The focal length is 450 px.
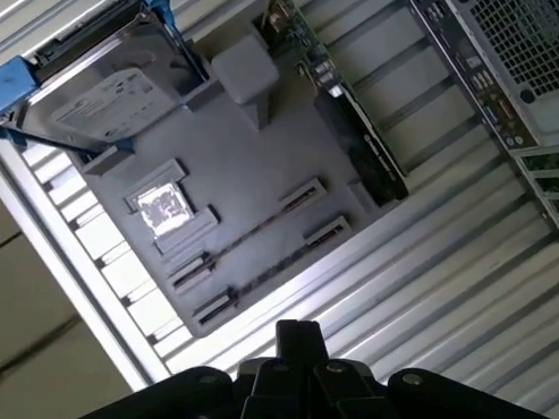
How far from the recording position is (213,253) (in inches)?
14.58

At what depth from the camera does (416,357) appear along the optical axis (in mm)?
388

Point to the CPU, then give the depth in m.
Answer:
[163,204], 0.357 m

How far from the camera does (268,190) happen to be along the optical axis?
36.9 centimetres

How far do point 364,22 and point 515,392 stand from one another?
34.1 cm

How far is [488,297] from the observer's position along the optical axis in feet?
1.266

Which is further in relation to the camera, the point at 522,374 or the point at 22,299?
the point at 22,299

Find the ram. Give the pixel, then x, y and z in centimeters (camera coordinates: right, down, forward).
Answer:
[251,233], at (-2.4, 2.0, 37.0)

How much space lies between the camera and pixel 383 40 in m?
0.373

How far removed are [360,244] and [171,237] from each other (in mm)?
156

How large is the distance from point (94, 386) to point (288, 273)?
1055 millimetres

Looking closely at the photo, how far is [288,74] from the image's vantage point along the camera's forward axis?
0.364 metres

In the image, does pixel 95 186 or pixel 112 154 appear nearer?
pixel 112 154

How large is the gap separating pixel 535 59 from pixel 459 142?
0.109m

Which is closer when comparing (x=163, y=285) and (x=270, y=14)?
(x=270, y=14)

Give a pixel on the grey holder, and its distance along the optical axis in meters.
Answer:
(255, 164), 0.367 meters

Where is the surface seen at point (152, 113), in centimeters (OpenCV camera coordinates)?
(-9.7, -7.3, 33.9)

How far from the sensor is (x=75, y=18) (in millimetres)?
366

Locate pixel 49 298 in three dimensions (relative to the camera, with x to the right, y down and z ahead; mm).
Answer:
(-614, 238, 1178)

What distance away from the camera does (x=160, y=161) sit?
14.37 inches
